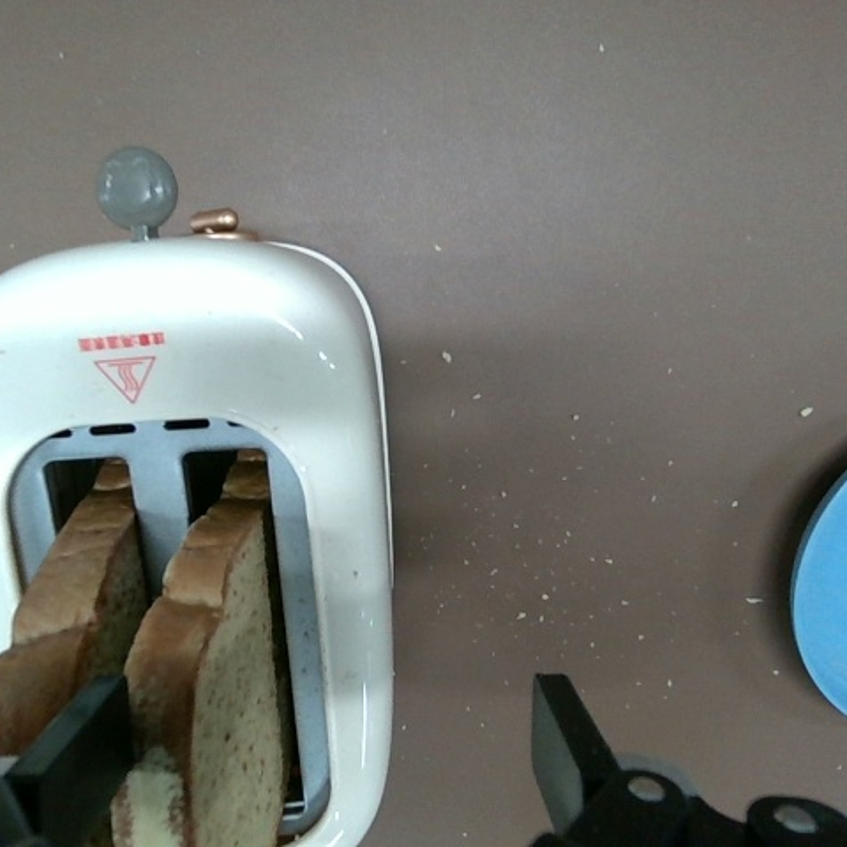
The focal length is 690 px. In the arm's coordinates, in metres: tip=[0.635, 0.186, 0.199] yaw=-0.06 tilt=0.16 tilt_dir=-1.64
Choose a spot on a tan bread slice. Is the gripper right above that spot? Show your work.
Tan bread slice: pixel (207, 780)
Going straight down, the gripper lands at: (343, 597)
Error right in the image ≈ -0.028 m
Error up in the image ≈ -0.013 m
Image right, in the arm's axes = (cos(yaw), sin(yaw)) = (cos(-0.06), sin(-0.06)) = (0.998, -0.060)
Image up, in the arm's axes = (-sin(yaw), cos(yaw)) = (0.060, 0.998)
Move = error right × image right + error up × image up = -0.028 × (0.998, -0.060) + (-0.013) × (0.060, 0.998) = (-0.029, -0.011) m
New position = tip + move = (0.635, 0.186) + (-0.029, -0.011) = (0.606, 0.175) m
Length of the move = √((-0.029)² + (-0.011)²) = 0.031 m
Lined up (within 0.02 m)? 0.031 ≥ 0.02, so no
